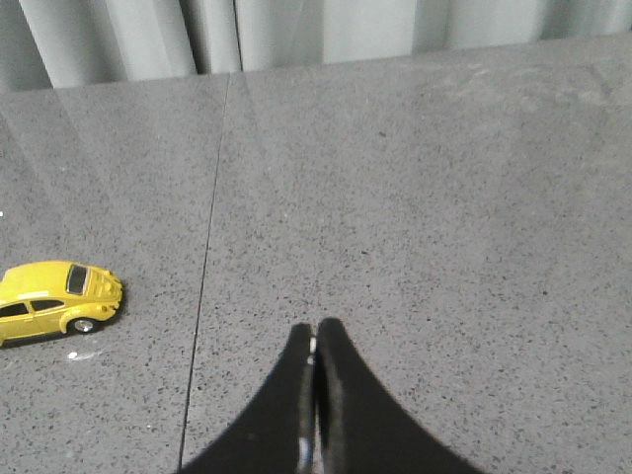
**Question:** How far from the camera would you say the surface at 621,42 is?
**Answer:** About 24.4 inches

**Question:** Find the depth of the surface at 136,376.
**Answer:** About 11.9 inches

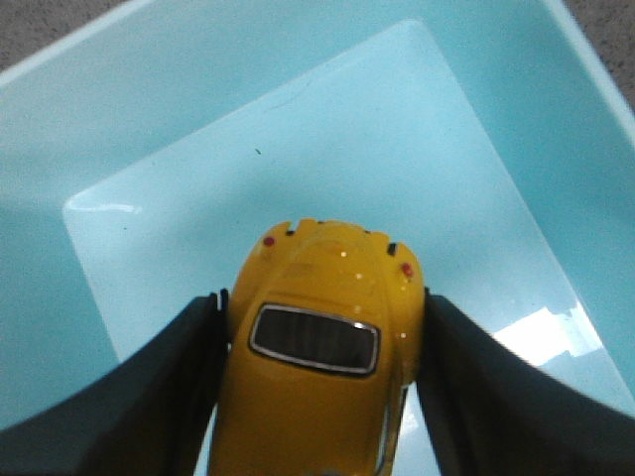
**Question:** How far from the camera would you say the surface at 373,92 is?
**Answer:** About 10.1 inches

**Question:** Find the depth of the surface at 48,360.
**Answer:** About 8.7 inches

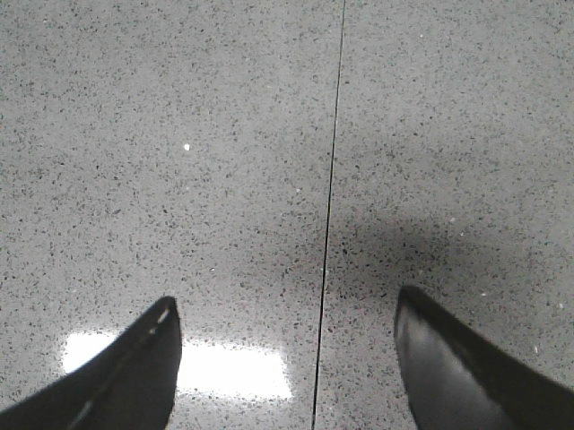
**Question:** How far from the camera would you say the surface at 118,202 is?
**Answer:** About 12.7 inches

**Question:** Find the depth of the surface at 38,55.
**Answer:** About 13.5 inches

